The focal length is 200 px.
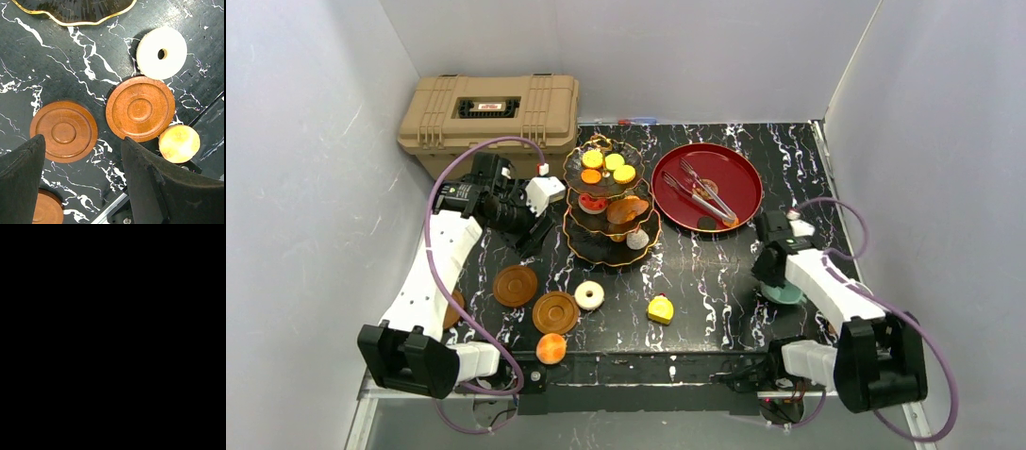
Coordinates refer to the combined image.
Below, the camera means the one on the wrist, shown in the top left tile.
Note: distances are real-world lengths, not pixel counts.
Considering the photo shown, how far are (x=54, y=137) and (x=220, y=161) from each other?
30.2cm

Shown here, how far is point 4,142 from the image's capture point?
0.320 m

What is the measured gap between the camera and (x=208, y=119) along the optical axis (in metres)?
0.364

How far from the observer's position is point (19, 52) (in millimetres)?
279

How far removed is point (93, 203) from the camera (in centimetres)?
38.9

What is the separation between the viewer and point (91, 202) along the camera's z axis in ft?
1.272

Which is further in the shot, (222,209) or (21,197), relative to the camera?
(21,197)

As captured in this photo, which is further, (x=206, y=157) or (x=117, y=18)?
(x=206, y=157)

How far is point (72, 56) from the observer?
11.53 inches

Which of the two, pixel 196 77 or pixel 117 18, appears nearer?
pixel 117 18

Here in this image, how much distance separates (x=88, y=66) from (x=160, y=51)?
0.104 m

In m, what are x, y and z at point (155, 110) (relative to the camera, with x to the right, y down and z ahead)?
(0.068, -0.003, 0.333)

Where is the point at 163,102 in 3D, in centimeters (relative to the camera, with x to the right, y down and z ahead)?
(7.8, -1.4, 33.0)

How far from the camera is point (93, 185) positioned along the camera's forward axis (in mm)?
375

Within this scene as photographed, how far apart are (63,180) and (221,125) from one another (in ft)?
0.969

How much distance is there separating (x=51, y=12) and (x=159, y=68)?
16.0 centimetres

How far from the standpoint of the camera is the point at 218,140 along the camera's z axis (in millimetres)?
381
